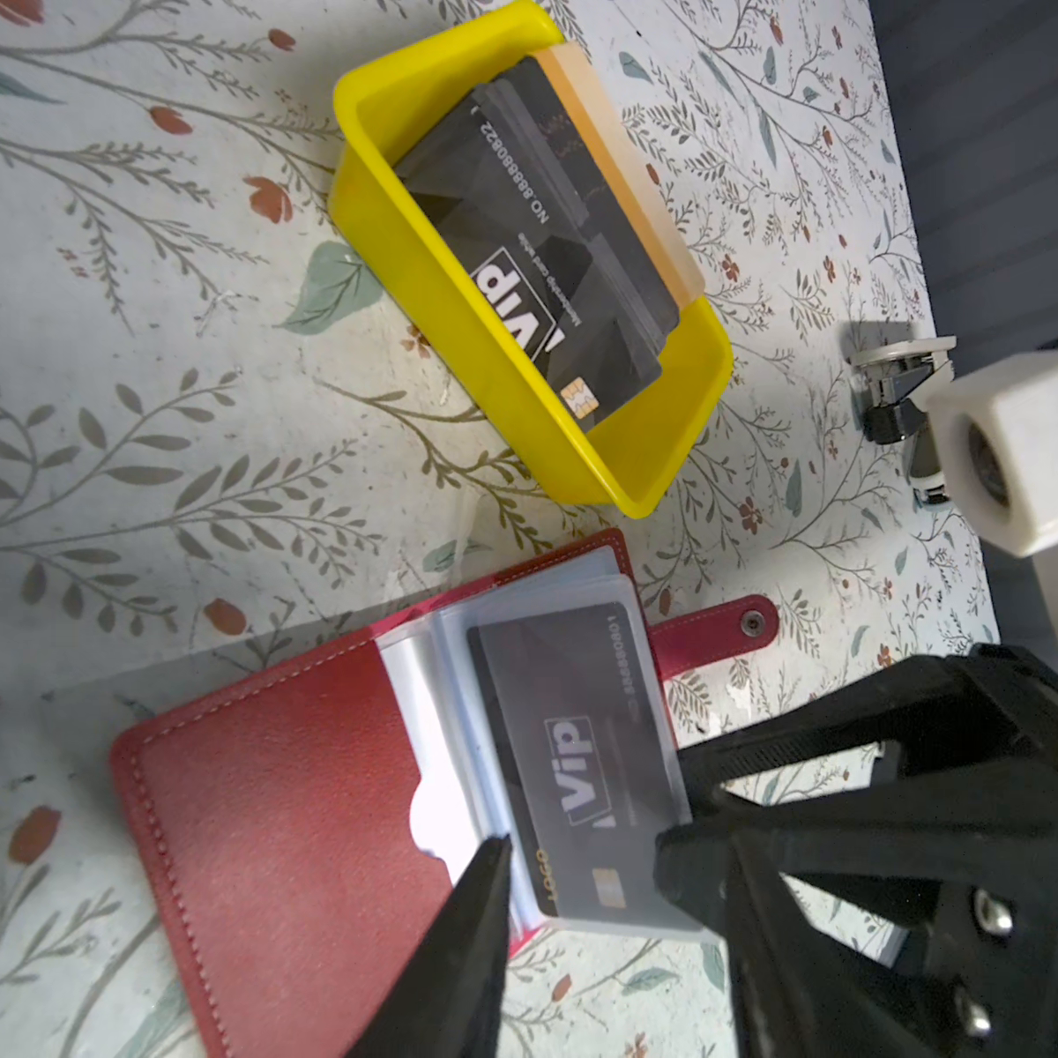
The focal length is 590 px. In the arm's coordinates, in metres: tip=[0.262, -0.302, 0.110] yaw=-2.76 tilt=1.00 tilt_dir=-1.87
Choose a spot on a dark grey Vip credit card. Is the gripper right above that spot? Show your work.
Dark grey Vip credit card: pixel (571, 718)
Where the gripper would land: (386, 799)
Gap right in the picture ≈ 0.023 m
Gap up in the picture ≈ 0.020 m
Picture right, in the arm's axes = (cos(yaw), sin(yaw)) = (cos(-2.76), sin(-2.76)) = (-0.928, -0.372)
Picture up, in the arm's axes = (-sin(yaw), cos(yaw)) = (0.372, -0.928)
Move = gap right × picture right + gap up × picture up = 0.023 × (-0.928, -0.372) + 0.020 × (0.372, -0.928) = (-0.014, -0.027) m
New position = tip + move = (0.262, -0.302) + (-0.014, -0.027) = (0.248, -0.329) m
Distance to move = √((-0.014)² + (-0.027)²) = 0.030 m
Lined up (within 0.02 m)? 0.030 ≥ 0.02, so no
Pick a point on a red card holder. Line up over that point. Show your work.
Red card holder: pixel (265, 784)
Where the gripper would land: (386, 799)
Gap right in the picture ≈ -0.029 m
Gap up in the picture ≈ 0.006 m
Picture right, in the arm's axes = (cos(yaw), sin(yaw)) = (cos(-2.76), sin(-2.76)) = (-0.928, -0.372)
Picture up, in the arm's axes = (-sin(yaw), cos(yaw)) = (0.372, -0.928)
Move = gap right × picture right + gap up × picture up = -0.029 × (-0.928, -0.372) + 0.006 × (0.372, -0.928) = (0.029, 0.005) m
New position = tip + move = (0.262, -0.302) + (0.029, 0.005) = (0.291, -0.297) m
Distance to move = √(0.029² + 0.005²) = 0.029 m
Lined up before the move (within 0.02 m)? 0.029 ≥ 0.02, so no
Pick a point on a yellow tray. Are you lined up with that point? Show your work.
Yellow tray: pixel (571, 453)
Where the gripper would land: (386, 799)
Gap right in the picture ≈ 0.034 m
Gap up in the picture ≈ 0.089 m
Picture right, in the arm's axes = (cos(yaw), sin(yaw)) = (cos(-2.76), sin(-2.76)) = (-0.928, -0.372)
Picture up, in the arm's axes = (-sin(yaw), cos(yaw)) = (0.372, -0.928)
Move = gap right × picture right + gap up × picture up = 0.034 × (-0.928, -0.372) + 0.089 × (0.372, -0.928) = (0.002, -0.095) m
New position = tip + move = (0.262, -0.302) + (0.002, -0.095) = (0.264, -0.397) m
Distance to move = √(0.002² + (-0.095)²) = 0.095 m
Lined up (within 0.02 m)? 0.095 ≥ 0.02, so no
